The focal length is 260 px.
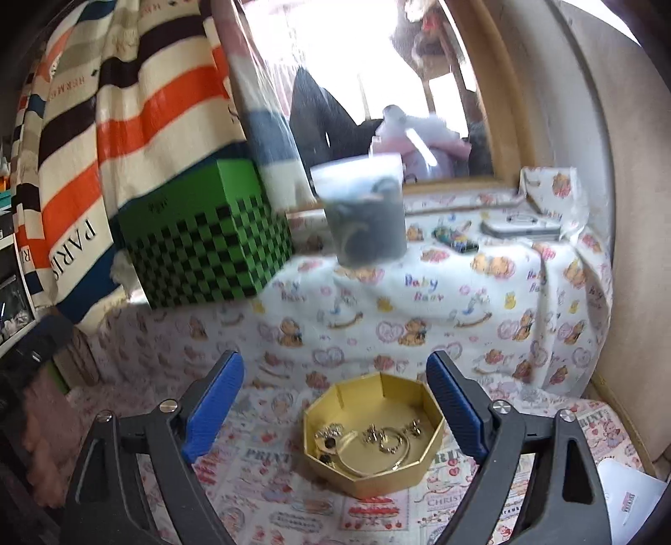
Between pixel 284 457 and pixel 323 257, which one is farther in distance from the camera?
pixel 323 257

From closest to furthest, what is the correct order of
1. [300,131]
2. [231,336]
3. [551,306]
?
[551,306] < [231,336] < [300,131]

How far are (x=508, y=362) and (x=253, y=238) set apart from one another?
1.039ft

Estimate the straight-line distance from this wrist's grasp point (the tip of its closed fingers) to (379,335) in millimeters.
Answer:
140

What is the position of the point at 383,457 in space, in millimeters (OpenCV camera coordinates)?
(43, 158, 192)

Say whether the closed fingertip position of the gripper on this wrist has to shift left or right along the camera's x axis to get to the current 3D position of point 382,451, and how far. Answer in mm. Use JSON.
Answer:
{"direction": "right", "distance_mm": 42}

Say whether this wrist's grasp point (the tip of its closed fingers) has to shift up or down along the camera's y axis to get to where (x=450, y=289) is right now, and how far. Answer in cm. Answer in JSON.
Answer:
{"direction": "up", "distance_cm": 3.0}

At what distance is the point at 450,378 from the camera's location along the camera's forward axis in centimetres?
8.6

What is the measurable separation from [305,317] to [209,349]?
0.156 metres

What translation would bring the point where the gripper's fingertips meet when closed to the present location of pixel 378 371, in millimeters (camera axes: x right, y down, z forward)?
(48, 65, 150)

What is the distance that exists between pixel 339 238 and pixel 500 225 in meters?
0.187

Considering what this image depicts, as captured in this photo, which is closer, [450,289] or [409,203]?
[450,289]

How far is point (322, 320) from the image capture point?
264 millimetres

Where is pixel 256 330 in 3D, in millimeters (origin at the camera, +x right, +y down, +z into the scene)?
(-91, 55, 282)

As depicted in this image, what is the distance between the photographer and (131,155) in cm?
27.4

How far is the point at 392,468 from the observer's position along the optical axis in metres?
0.177

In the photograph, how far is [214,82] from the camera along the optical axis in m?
0.255

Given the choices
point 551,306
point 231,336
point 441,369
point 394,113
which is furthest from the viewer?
point 394,113

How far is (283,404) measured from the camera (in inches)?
11.13

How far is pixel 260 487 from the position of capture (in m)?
0.175

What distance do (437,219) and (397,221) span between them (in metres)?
0.096

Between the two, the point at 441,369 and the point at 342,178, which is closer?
the point at 441,369

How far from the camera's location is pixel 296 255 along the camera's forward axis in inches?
13.58

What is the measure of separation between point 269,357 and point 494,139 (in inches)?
17.69

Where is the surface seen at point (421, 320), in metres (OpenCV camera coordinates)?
(0.085, 0.037, 0.243)

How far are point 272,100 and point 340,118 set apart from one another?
30.9 centimetres

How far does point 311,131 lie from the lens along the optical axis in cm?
50.8
